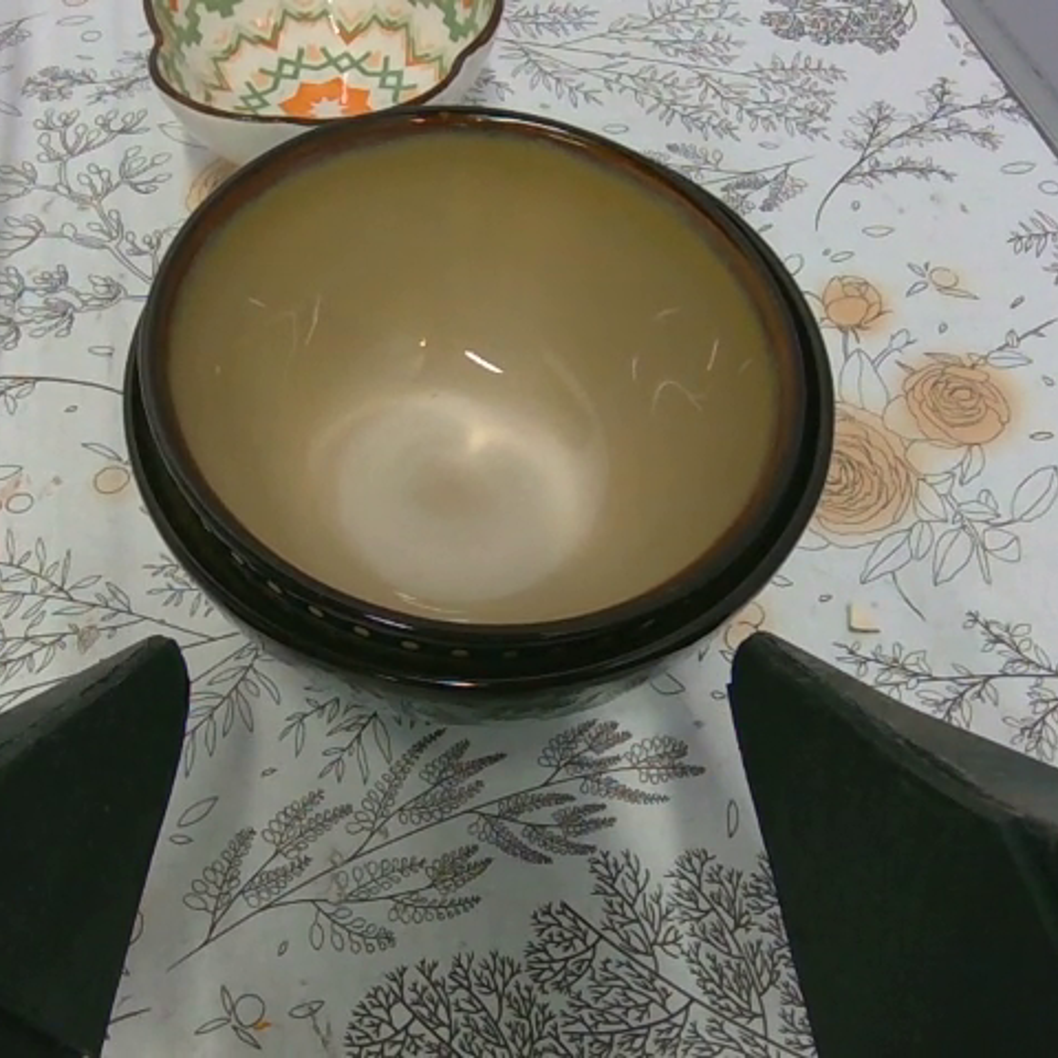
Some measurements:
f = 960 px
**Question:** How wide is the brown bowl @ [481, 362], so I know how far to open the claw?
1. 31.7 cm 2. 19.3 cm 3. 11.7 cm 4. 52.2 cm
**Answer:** 3. 11.7 cm

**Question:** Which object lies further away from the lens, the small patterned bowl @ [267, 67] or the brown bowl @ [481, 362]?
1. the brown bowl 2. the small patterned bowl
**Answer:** 2. the small patterned bowl

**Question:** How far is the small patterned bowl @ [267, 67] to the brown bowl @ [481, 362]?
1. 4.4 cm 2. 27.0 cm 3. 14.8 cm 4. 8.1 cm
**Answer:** 3. 14.8 cm

